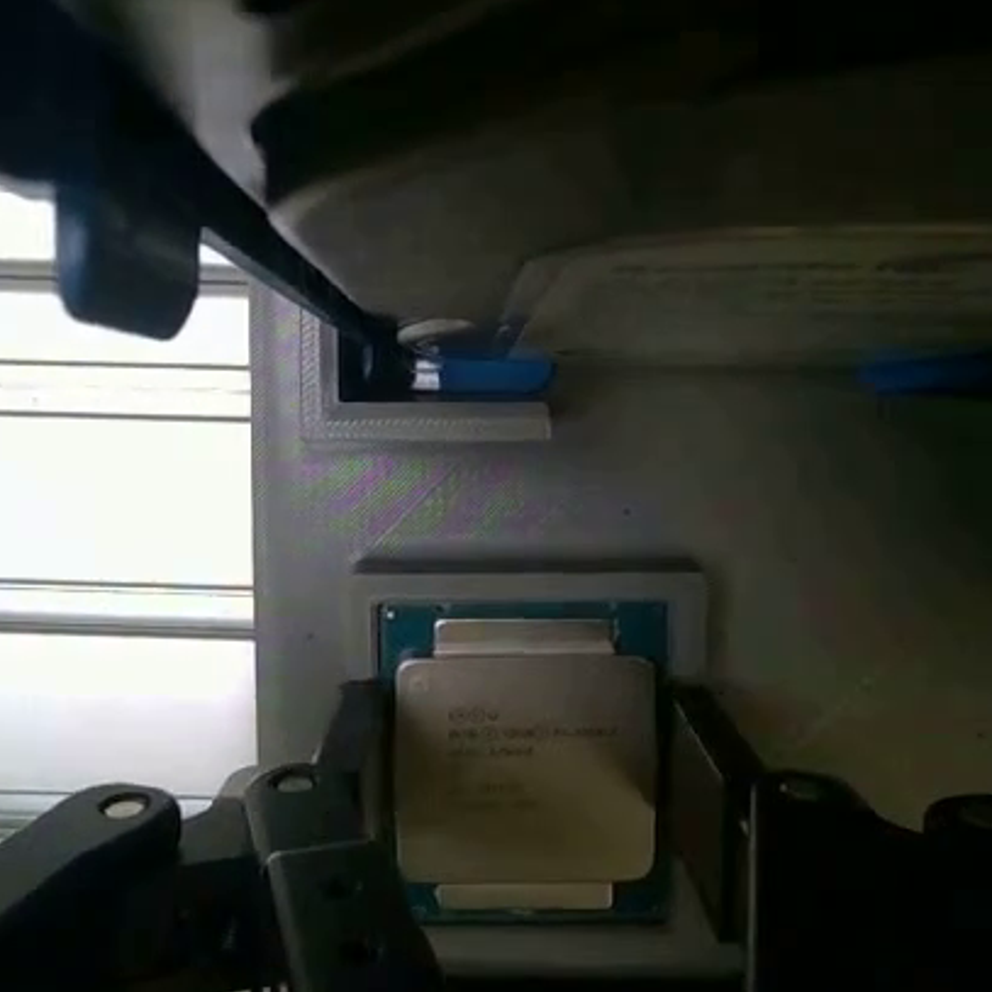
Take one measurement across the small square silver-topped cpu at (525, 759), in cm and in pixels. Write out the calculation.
True span: about 3.7 cm
Edge pixels: (525, 651), (525, 885)
Span in pixels = 885 - 651 = 234 px
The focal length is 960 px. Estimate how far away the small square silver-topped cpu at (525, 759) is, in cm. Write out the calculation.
Depth = focal length * true span / span in pixels = 960 * 3.7 / 234 = 15.2 cm
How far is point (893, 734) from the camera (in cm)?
16.5
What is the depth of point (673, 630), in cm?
15.4
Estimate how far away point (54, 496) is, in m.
0.172
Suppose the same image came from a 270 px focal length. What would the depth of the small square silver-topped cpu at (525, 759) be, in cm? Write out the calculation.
Depth = focal length * true span / span in pixels = 270 * 3.7 / 234 = 4.3 cm
